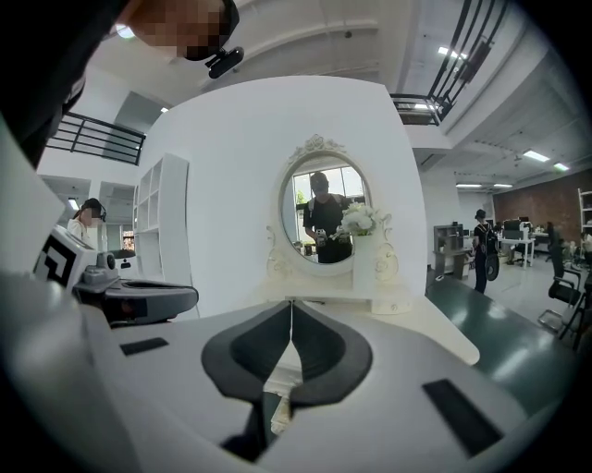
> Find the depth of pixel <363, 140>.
About 55.0cm.
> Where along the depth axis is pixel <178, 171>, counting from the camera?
About 91.6cm.
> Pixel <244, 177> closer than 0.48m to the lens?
No.
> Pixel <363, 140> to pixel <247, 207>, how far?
About 69.7cm.
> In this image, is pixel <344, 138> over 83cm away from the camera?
No.
